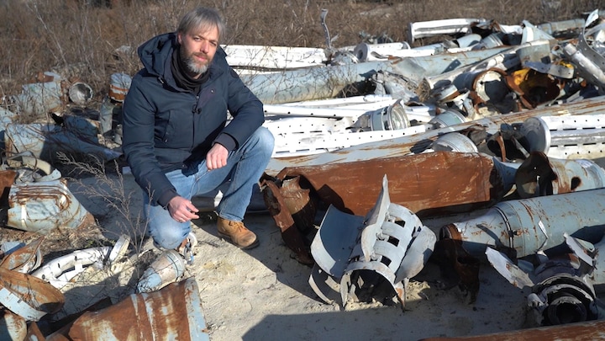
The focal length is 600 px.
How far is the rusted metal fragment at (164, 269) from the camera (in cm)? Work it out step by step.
Edge pixels: (175, 251), (137, 292)
Real span ≈ 32.5 cm
Apparent span = sqrt((175 - 137)^2 + (292 - 251)^2) = 56 px
Distance = focal length * real span / apparent span = 600 * 32.5 / 56 = 348.2 cm
